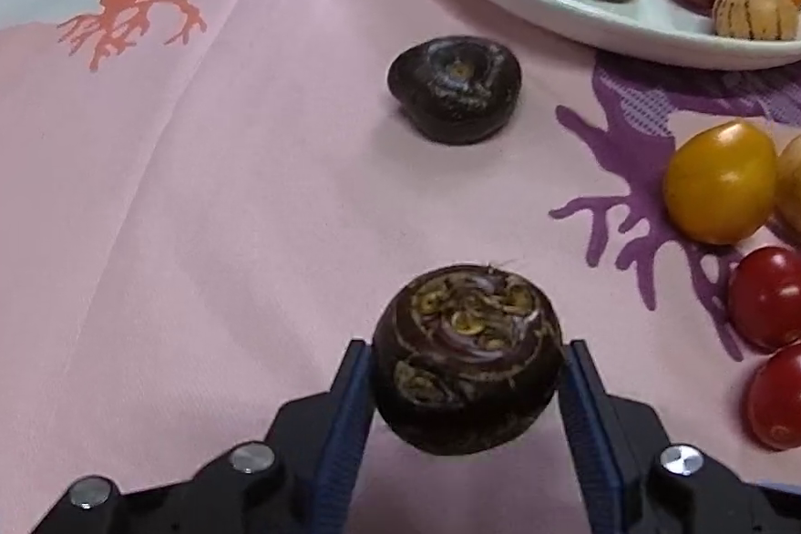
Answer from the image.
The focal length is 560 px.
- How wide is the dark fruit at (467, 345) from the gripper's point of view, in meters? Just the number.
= 0.038
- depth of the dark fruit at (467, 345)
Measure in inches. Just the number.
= 4.2
